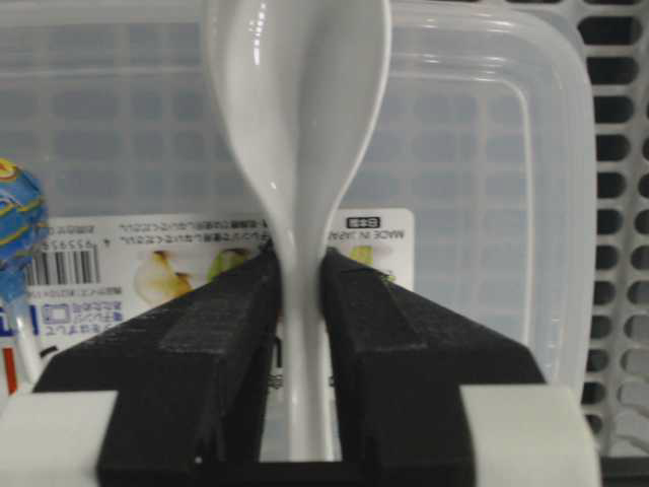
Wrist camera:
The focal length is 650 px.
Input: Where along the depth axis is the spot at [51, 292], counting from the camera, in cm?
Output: 16 cm
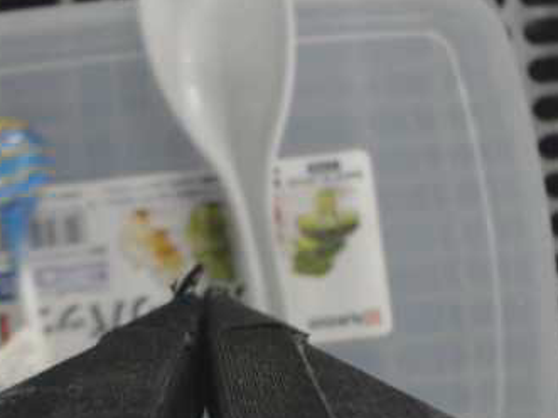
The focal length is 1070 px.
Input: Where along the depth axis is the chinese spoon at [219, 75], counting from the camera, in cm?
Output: 30 cm
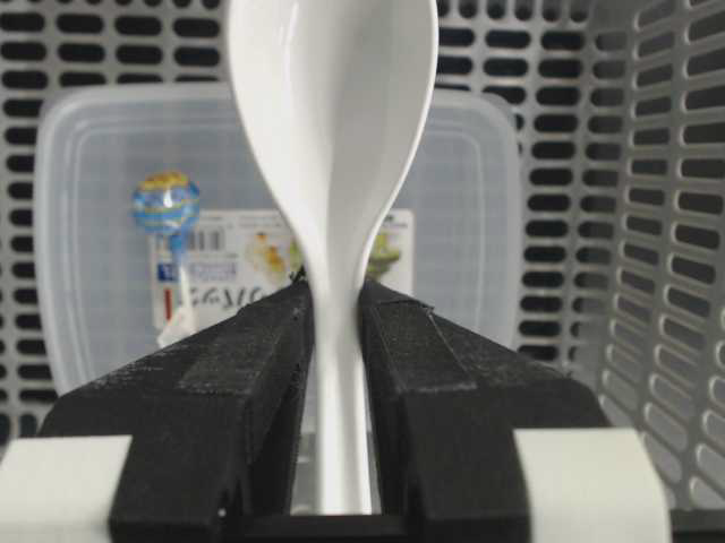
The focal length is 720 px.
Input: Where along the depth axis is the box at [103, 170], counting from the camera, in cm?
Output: 31 cm
